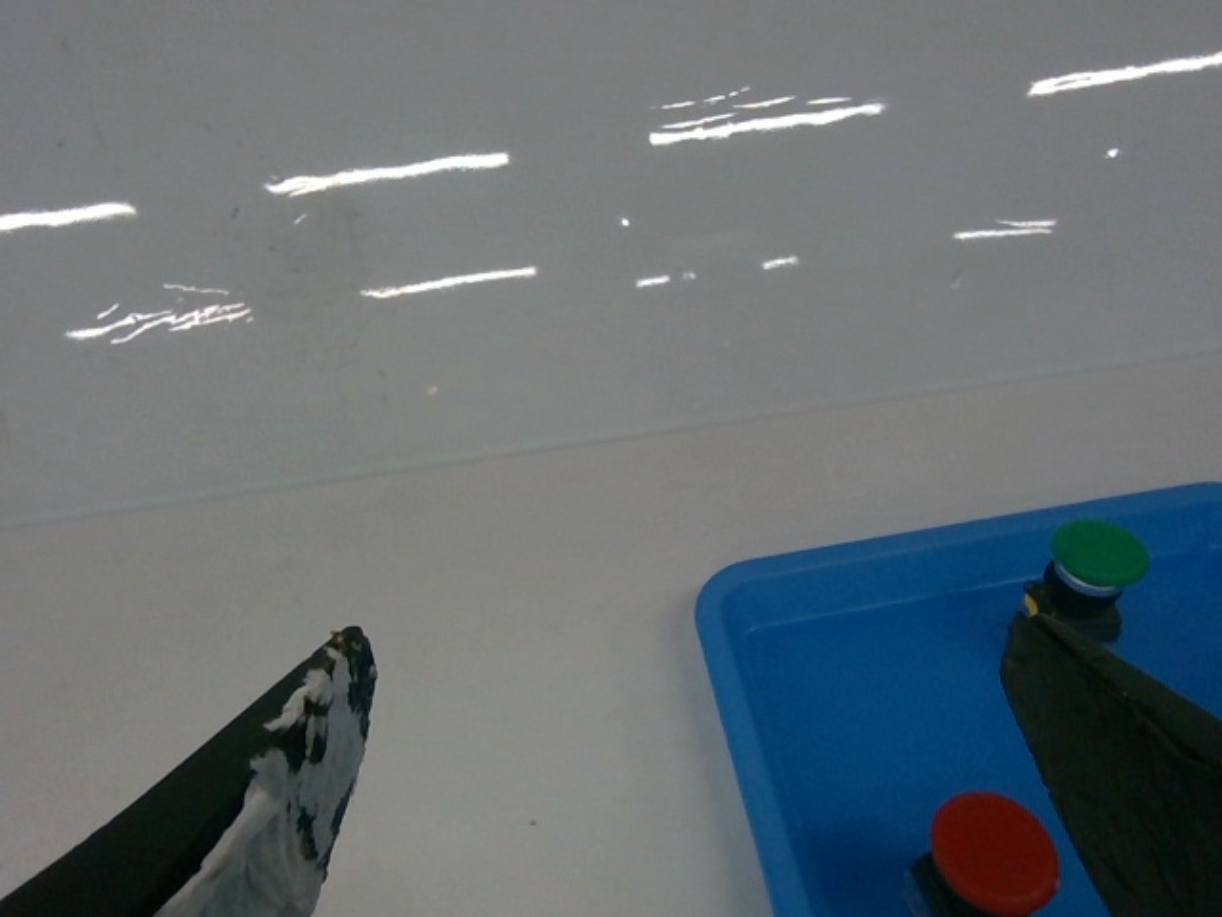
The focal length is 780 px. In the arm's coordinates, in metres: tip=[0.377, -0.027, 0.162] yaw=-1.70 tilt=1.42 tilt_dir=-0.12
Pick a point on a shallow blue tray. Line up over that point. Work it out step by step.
Shallow blue tray: pixel (854, 654)
Going straight down, the gripper lands: below the picture
Error right in the picture ≈ 0.084 m
Error up in the picture ≈ 0.178 m
Picture right, in the arm's axes = (cos(yaw), sin(yaw)) = (cos(-1.70), sin(-1.70)) = (-0.129, -0.992)
Picture up, in the arm's axes = (-sin(yaw), cos(yaw)) = (0.992, -0.129)
Move = error right * picture right + error up * picture up = 0.084 * (-0.129, -0.992) + 0.178 * (0.992, -0.129) = (0.166, -0.106) m
New position = tip + move = (0.377, -0.027) + (0.166, -0.106) = (0.543, -0.133) m
Length of the move = sqrt(0.166^2 + (-0.106)^2) = 0.197 m
Already lined up (within 0.02 m)? 0.197 >= 0.02, so no
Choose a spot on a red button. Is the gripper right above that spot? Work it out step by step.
Red button: pixel (995, 854)
Going straight down, the gripper lands: below the picture
Error right in the picture ≈ 0.089 m
Error up in the picture ≈ 0.045 m
Picture right, in the arm's axes = (cos(yaw), sin(yaw)) = (cos(-1.70), sin(-1.70)) = (-0.129, -0.992)
Picture up, in the arm's axes = (-sin(yaw), cos(yaw)) = (0.992, -0.129)
Move = error right * picture right + error up * picture up = 0.089 * (-0.129, -0.992) + 0.045 * (0.992, -0.129) = (0.033, -0.094) m
New position = tip + move = (0.377, -0.027) + (0.033, -0.094) = (0.410, -0.121) m
Length of the move = sqrt(0.033^2 + (-0.094)^2) = 0.100 m
Lined up (within 0.02 m)? 0.100 >= 0.02, so no
